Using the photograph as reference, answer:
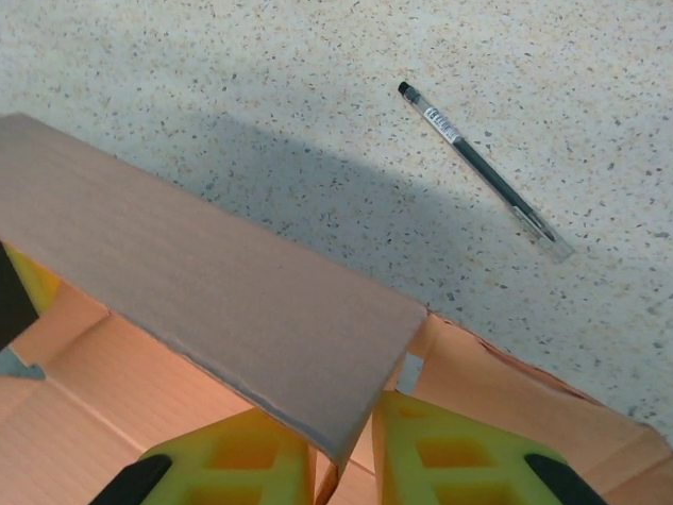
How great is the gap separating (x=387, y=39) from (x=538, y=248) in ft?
0.564

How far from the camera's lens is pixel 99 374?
0.577 feet

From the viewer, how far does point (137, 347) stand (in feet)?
0.600

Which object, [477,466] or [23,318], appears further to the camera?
[23,318]

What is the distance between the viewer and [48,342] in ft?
0.556

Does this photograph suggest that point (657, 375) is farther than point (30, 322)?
Yes

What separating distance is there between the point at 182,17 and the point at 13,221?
0.883ft

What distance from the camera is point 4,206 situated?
0.326ft

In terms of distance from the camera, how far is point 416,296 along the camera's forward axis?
0.220 metres

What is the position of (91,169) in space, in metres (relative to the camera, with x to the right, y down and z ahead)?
(-0.065, -0.022, 0.111)

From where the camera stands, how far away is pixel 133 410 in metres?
0.170

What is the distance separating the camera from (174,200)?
10.4 centimetres

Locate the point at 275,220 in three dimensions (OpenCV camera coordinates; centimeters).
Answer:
(-3.5, -1.8, 24.1)

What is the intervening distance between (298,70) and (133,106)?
0.113 m

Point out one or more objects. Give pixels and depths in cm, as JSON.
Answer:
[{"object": "box", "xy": [113, 369], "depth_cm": 17.7}, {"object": "pen", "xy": [481, 170], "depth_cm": 23.9}]

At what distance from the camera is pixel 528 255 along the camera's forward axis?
0.734 feet

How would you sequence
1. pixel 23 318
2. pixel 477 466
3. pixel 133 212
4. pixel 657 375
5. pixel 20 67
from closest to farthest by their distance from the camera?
pixel 477 466, pixel 133 212, pixel 23 318, pixel 657 375, pixel 20 67

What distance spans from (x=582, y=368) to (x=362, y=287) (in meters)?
0.169
